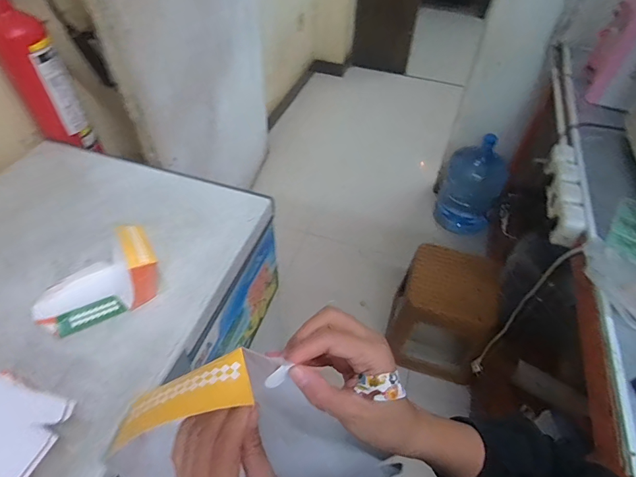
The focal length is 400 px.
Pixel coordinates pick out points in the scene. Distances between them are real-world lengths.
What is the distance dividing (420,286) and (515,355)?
40.8 cm

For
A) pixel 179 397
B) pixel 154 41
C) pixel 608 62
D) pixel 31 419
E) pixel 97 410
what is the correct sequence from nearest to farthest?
pixel 179 397 → pixel 31 419 → pixel 97 410 → pixel 154 41 → pixel 608 62

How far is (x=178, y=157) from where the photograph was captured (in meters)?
1.341

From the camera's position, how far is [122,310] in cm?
68.5

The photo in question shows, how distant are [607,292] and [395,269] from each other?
1263mm

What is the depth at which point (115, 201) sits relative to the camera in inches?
33.55

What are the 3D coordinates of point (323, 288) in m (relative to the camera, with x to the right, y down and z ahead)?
(0.026, 0.231, 1.854)

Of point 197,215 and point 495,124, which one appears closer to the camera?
point 197,215

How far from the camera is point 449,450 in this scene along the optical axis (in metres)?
0.322

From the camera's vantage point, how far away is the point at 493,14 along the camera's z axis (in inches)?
69.80

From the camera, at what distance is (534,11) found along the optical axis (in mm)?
1558

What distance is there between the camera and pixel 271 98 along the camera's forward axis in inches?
110.24

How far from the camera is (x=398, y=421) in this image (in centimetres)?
29.3

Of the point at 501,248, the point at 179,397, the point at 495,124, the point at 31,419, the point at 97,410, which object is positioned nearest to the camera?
the point at 179,397

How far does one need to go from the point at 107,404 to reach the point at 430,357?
1.153 meters

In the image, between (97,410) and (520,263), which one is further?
(520,263)

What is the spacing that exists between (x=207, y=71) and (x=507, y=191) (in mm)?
1345

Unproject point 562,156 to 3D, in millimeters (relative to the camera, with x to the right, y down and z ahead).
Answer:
(652, -218, 1056)

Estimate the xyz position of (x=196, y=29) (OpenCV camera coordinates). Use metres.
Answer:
(-0.439, -0.760, 1.463)

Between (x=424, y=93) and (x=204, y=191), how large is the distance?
7.424 feet

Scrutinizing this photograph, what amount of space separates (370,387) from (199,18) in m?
1.553

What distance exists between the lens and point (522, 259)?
1.330 metres
